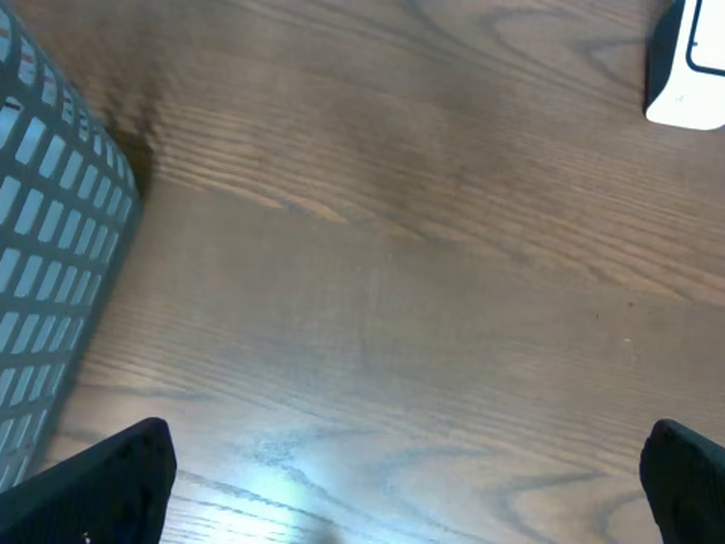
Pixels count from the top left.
Input: What is the distance between the spot at [524, 168] and the spot at [552, 298], measured point to point in inches? Reply in plain English.
Output: The vector from the spot at [524, 168] to the spot at [552, 298] has a length of 5.3 inches.
Input: From where this photo was taken, how far away is the spot at [524, 168] in inches? Reply in plain English.
Output: The spot at [524, 168] sits 19.1 inches from the camera.
Input: How far into the scene is the spot at [473, 185], counting from the camera in inches? Reply in plain English.
Output: From the viewpoint of this photo, the spot at [473, 185] is 18.9 inches away.
Input: How far into the scene is the spot at [568, 399], counting from the camera in inches? Reply in plain English.
Output: Seen from the camera, the spot at [568, 399] lies at a depth of 17.7 inches.
Input: Depth reading at the spot at [271, 52] in inches? Reply in plain English.
Output: Seen from the camera, the spot at [271, 52] lies at a depth of 19.6 inches.
